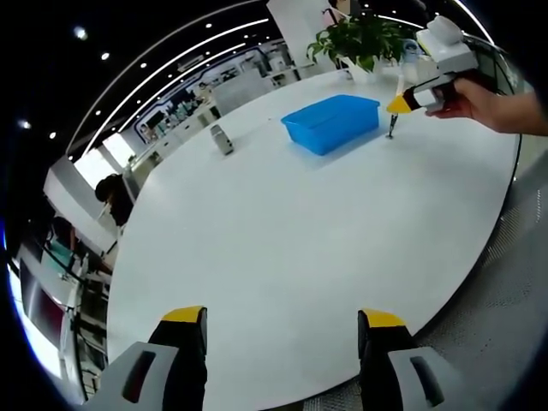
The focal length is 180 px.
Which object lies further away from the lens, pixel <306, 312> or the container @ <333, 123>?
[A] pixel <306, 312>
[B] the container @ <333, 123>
B

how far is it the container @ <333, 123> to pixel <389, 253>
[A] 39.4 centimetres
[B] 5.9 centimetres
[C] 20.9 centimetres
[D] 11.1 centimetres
C

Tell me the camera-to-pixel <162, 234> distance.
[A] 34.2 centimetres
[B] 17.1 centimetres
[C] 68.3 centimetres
A

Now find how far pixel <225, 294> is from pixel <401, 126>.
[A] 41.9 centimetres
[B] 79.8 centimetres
A

